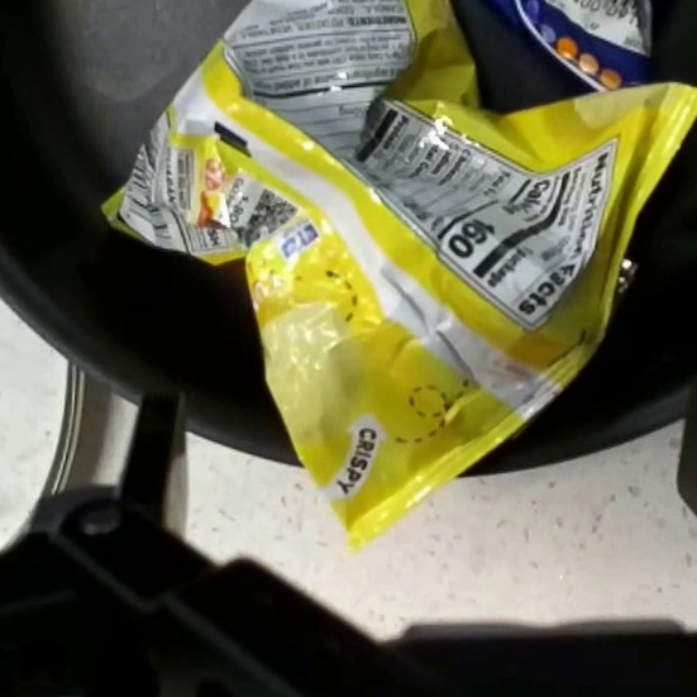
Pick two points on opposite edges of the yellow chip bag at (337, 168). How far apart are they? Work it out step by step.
Physical span: about 11.3 cm
Endpoints: (202, 63), (585, 362)
Span in the image = sqrt((585 - 202)^2 + (362 - 63)^2) = 486 px
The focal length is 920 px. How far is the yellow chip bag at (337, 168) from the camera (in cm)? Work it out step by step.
Distance = focal length * physical span / span in the image = 920 * 11.3 / 486 = 21.4 cm
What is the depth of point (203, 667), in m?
0.09
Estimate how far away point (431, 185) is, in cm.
20.9
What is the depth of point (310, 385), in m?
0.22
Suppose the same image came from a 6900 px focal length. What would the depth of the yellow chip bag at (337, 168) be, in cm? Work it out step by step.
Distance = focal length * physical span / span in the image = 6900 * 11.3 / 486 = 160.4 cm
